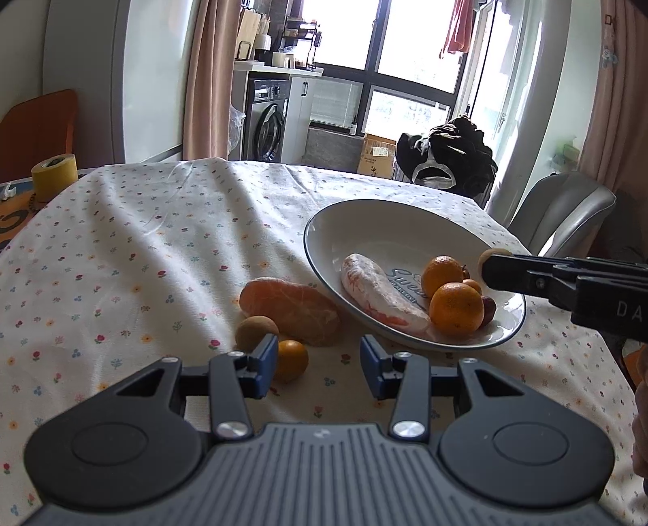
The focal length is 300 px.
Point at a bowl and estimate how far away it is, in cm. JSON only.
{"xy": [372, 225], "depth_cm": 30.8}
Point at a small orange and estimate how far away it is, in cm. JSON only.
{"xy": [290, 360], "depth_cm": 16.7}
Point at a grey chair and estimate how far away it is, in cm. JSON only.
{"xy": [562, 213], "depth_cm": 84.4}
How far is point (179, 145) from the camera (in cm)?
101.2
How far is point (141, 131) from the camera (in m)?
0.776
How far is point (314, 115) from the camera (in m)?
2.602
